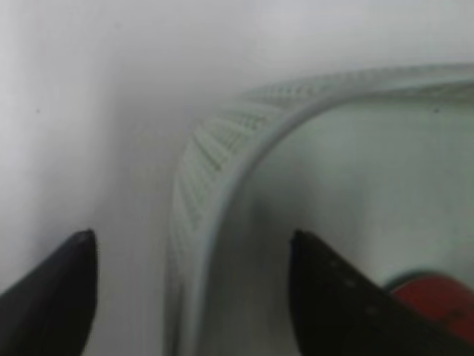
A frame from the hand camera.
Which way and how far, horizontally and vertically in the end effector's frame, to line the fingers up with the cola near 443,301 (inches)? 3.6 in right, then 1.5 in down
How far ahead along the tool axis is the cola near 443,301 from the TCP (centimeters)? 3.5 cm
